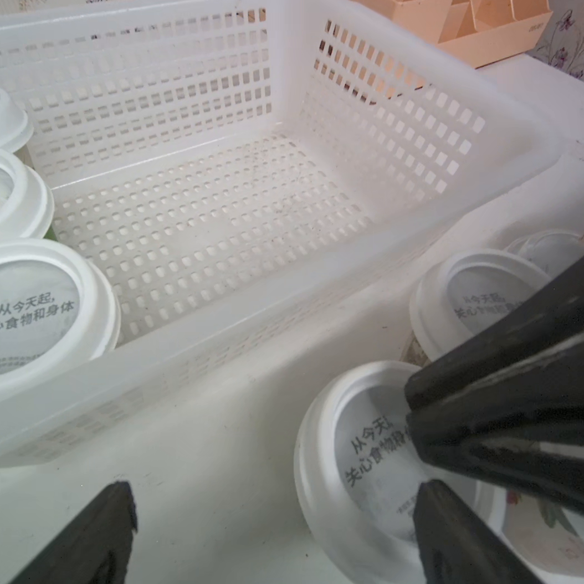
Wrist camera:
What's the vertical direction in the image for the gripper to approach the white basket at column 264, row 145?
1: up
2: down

1

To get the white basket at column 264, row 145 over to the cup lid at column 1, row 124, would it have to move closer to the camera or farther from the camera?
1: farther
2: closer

2

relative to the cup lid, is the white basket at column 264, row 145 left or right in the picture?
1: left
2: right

2

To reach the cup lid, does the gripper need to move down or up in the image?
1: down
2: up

2

